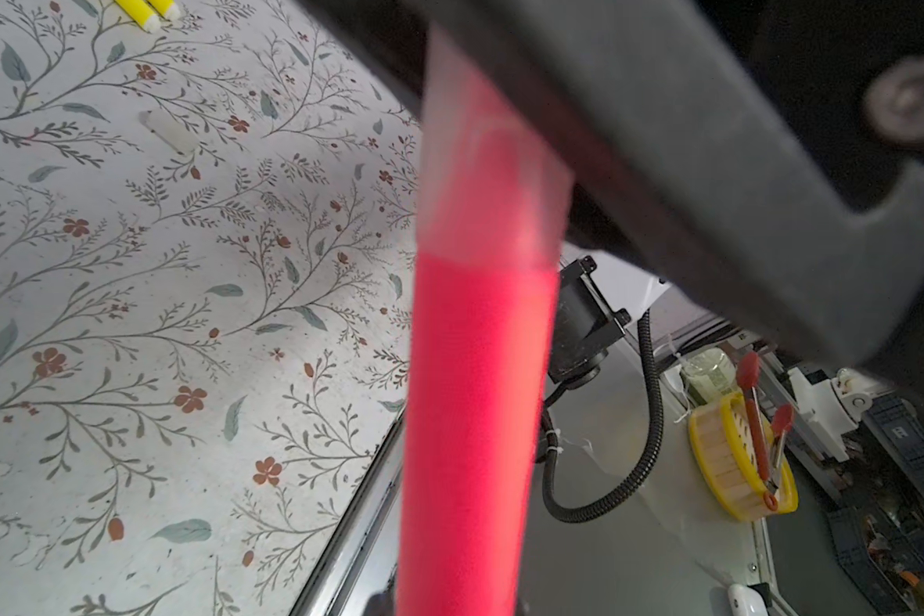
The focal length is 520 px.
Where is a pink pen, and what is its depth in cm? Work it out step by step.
Location: (472, 455)
Endpoints: (406, 411), (537, 420)
Size in pixels = √((537 - 406)² + (420 - 411)²) = 131 px
True size ≈ 1.4 cm
Distance = focal length · true size / size in pixels = 520 · 1.4 / 131 = 5.6 cm
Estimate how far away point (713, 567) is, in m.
0.645
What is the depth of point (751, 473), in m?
0.692
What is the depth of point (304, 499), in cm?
34.3
